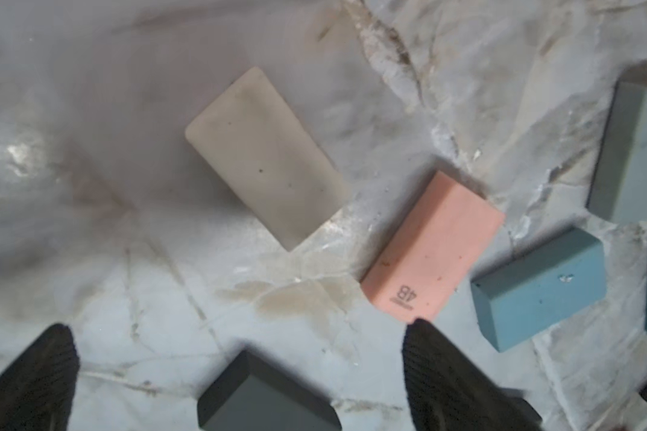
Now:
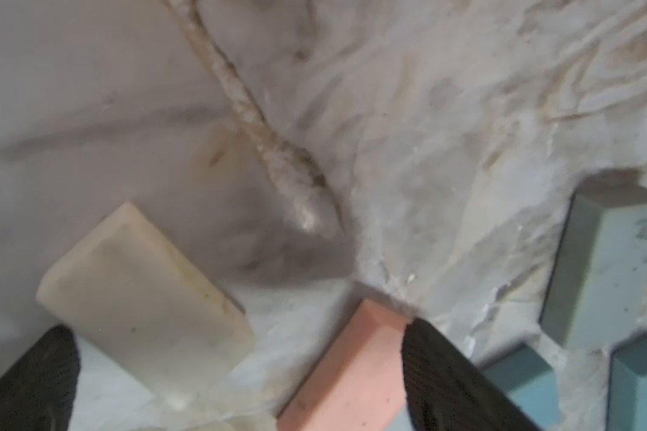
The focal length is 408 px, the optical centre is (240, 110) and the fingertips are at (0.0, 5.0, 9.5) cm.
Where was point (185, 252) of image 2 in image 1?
[296, 115]
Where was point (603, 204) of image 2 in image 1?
[645, 84]
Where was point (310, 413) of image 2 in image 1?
[394, 267]
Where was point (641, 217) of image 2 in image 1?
out of view
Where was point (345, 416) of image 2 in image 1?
[423, 269]
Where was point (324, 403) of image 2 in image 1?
[406, 257]
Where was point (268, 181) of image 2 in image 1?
[363, 56]
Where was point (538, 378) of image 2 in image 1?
[588, 250]
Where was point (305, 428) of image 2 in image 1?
[389, 280]
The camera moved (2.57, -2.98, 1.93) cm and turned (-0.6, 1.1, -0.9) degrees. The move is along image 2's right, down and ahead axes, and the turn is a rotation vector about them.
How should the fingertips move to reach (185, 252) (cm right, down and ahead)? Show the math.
Same point in image 1: (296, 115)
Lens distortion: small
Without the rotation = (296, 115) rotated by (0.6, -1.1, 0.9) degrees = (288, 112)
Disparity in y = 112 − 252 = -140 px
Pixels from centre = 112 − 110 = 2 px
Depth = (focal length × move down − pixels from centre × move ahead) ÷ disparity = (408 × (-2.98) − 2 × 1.93) ÷ (-140) = (-1215.84 − 3.86) ÷ (-140) = -1219.7 ÷ (-140) = 8.7 cm
Right of the camera ≈ -1.2 cm
Down from the camera ≈ 2.8 cm
Offset = (right, down, depth) − fingertips = (-1.2, 2.8, 8.7) − (0.0, 5.0, 9.5) = (-1.2, -2.2, -0.8) cm
Between the fingers? no
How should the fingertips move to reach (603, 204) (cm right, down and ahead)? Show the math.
Same point in image 1: (645, 84)
Lens distortion: small
Without the rotation = (645, 84) rotated by (0.6, -1.1, 0.9) degrees = (630, 86)
Disparity in y = 86 − 204 = -118 px
Pixels from centre = 86 − 110 = -24 px
Depth = (focal length × move down − pixels from centre × move ahead) ÷ disparity = (408 × (-2.98) − (-24) × 1.93) ÷ (-118) = (-1215.84 − (-46.32)) ÷ (-118) = -1169.52 ÷ (-118) = 9.9 cm
Right of the camera ≈ 8.9 cm
Down from the camera ≈ 2.1 cm
Offset = (right, down, depth) − fingertips = (8.9, 2.1, 9.9) − (0.0, 5.0, 9.5) = (8.9, -2.9, 0.4) cm
Between the fingers? no
